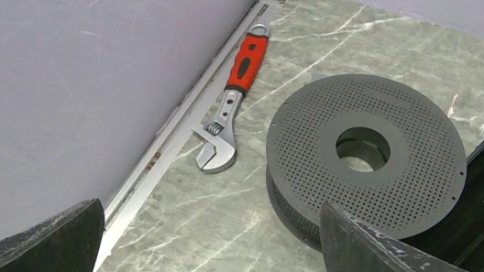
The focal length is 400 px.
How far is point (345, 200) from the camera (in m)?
0.38
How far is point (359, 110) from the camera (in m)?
0.43
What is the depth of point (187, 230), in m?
0.45
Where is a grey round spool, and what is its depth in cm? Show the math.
Position in the image: (355, 113)
Endpoints: (267, 169), (462, 145)
Size in the image = sqrt((462 - 267)^2 + (169 - 145)^2) = 196 px
Actual size: about 20.0 cm
Depth = focal length * actual size / size in the image = 400 * 20.0 / 196 = 40.8 cm
